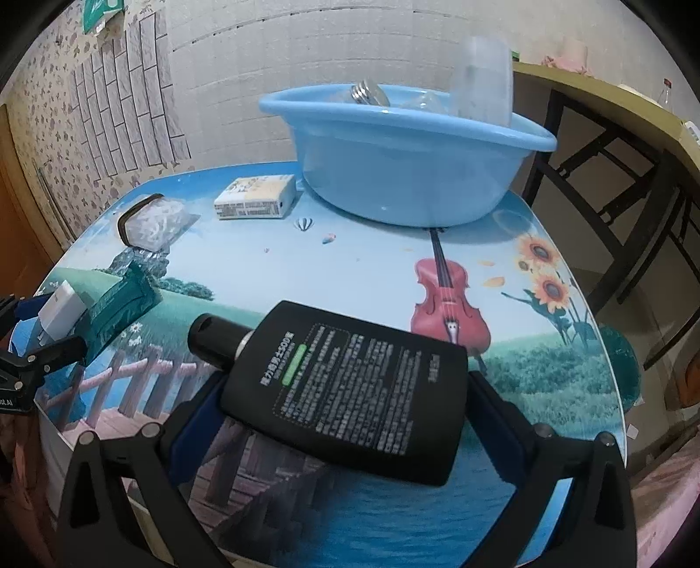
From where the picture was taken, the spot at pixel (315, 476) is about 88 mm away.
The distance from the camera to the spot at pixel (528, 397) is 106 mm.
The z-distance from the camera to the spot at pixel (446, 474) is 70 mm.
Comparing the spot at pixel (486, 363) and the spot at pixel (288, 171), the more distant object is the spot at pixel (288, 171).
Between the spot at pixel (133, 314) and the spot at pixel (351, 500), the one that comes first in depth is the spot at pixel (351, 500).
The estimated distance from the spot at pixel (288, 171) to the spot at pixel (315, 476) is 297 mm.
